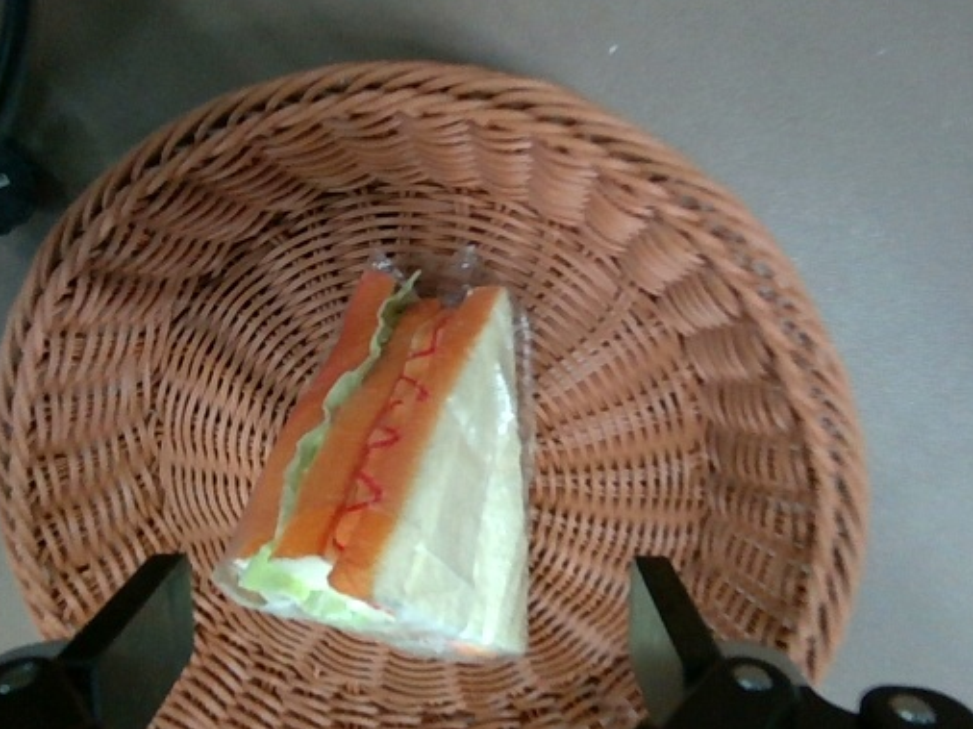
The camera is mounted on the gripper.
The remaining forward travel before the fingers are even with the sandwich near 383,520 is 1.0 centimeters.
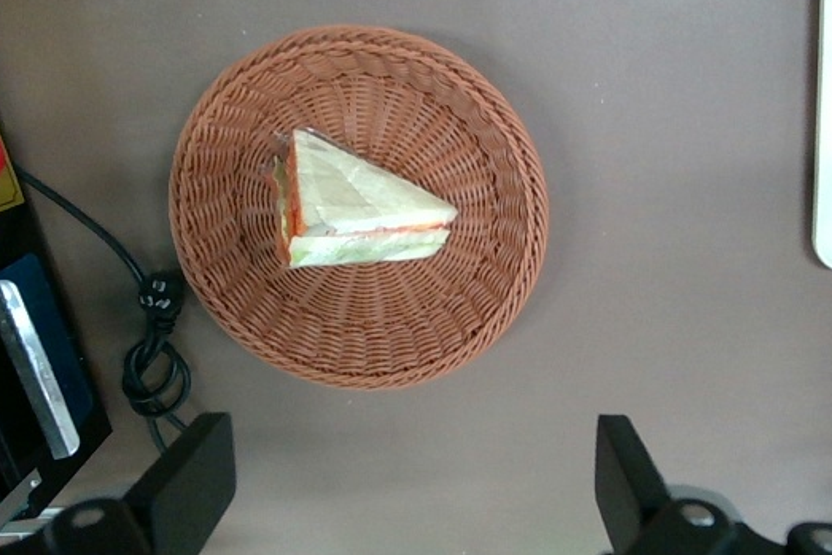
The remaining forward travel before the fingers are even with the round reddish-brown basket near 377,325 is 37.4 centimeters.
